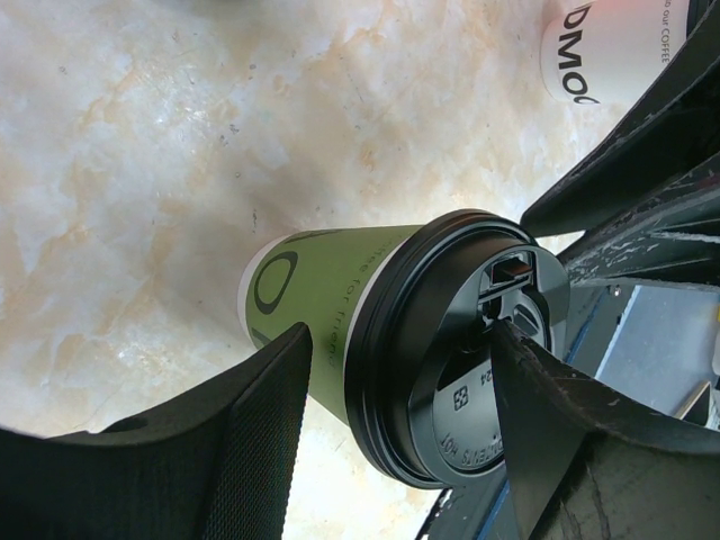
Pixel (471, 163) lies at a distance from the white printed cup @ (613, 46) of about 11.8 centimeters.
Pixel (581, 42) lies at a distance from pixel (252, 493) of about 34.2 centimeters.
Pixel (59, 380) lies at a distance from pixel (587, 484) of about 18.4 centimeters.
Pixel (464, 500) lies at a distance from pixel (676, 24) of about 33.9 centimeters.
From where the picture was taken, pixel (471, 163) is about 31.0 centimeters away.
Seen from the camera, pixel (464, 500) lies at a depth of 35.0 centimeters.
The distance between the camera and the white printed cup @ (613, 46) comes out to 29.7 centimeters.
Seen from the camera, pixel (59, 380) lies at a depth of 18.5 centimeters.
